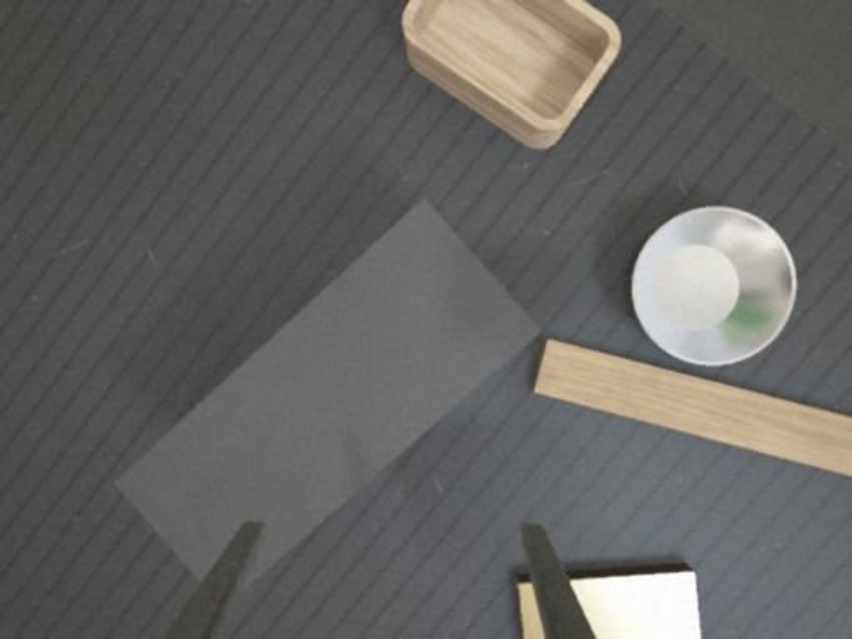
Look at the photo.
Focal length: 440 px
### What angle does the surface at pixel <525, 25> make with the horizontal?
around 0°

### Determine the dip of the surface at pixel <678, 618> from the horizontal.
around 0°

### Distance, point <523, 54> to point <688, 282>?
around 16.1 centimeters

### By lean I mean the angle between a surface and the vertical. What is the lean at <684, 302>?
around 90°

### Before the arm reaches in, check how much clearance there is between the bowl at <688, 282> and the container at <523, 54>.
around 7.4 centimeters

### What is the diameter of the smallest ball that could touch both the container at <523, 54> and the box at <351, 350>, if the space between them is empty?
around 7.0 centimeters

